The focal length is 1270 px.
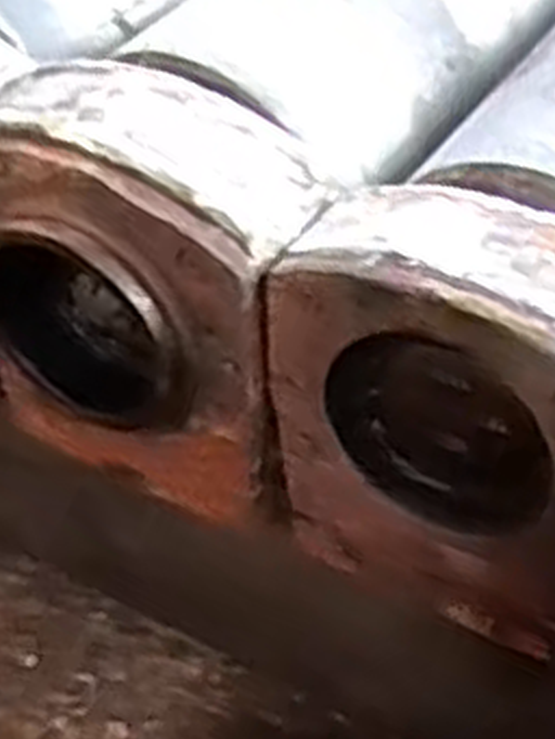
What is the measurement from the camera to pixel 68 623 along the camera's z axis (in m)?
0.944

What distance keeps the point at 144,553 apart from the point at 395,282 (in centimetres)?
43.2

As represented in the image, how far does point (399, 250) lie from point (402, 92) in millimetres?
154

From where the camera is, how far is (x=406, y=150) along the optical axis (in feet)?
1.974

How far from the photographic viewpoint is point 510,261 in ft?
1.583

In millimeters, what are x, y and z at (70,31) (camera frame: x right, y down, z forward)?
(-98, -160, 656)

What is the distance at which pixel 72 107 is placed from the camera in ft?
1.825

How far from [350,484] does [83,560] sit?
0.377 metres

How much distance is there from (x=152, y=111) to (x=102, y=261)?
0.065m

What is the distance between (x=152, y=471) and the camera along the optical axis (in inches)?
24.59

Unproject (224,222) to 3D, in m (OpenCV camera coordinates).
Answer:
(-0.020, -0.056, 0.514)

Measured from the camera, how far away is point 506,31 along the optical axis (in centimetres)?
68.0

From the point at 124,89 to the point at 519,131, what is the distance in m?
0.163

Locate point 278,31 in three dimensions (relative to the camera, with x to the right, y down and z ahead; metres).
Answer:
(0.002, -0.149, 0.602)

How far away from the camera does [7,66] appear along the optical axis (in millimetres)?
611

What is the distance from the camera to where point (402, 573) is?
57.0cm

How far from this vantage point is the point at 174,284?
0.529 m
